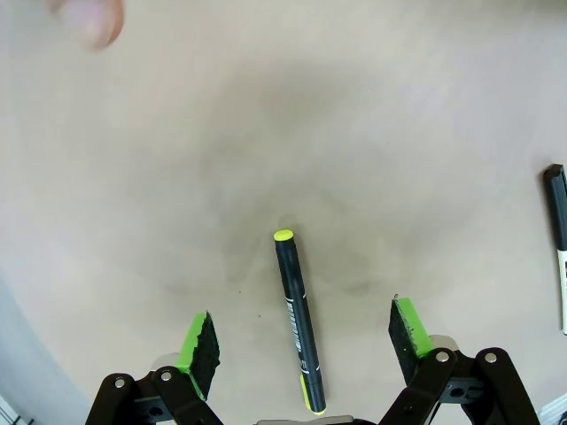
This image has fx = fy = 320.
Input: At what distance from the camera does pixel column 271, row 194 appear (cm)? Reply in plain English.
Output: Looking through the camera, pixel column 271, row 194 is about 14.9 centimeters away.
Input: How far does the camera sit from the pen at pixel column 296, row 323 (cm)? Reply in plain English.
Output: The range from the camera to the pen at pixel column 296, row 323 is 16.2 centimeters.
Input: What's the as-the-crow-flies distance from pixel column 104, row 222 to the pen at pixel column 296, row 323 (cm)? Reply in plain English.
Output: A straight line from pixel column 104, row 222 to the pen at pixel column 296, row 323 would be 12.0 centimeters long.
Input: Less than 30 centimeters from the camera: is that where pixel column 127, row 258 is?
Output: yes
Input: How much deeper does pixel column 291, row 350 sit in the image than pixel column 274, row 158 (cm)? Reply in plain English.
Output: With pixel column 274, row 158 set to zero depth, pixel column 291, row 350 sits at 3.4 centimeters.
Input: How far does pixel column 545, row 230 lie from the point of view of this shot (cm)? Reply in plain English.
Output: Pixel column 545, row 230 is at a depth of 14.1 centimeters.
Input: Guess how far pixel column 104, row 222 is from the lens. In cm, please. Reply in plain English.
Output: Pixel column 104, row 222 sits 16.3 centimeters from the camera.
